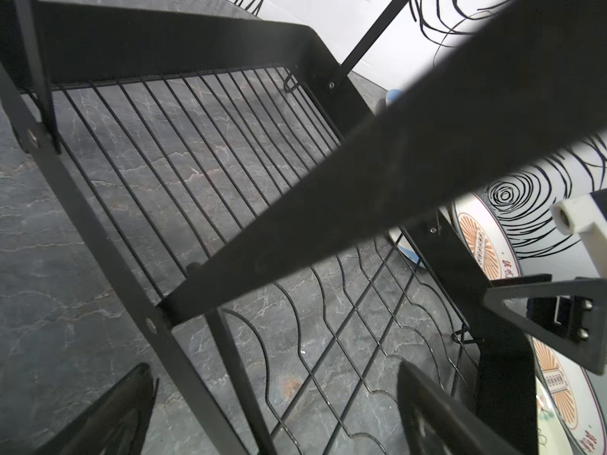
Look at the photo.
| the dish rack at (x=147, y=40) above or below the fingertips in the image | above |
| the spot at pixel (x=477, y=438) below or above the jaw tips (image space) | below |
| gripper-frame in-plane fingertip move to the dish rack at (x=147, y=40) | 0.089 meters to the left, then 0.112 meters up |
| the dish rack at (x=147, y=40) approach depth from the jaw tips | 0.151 meters |
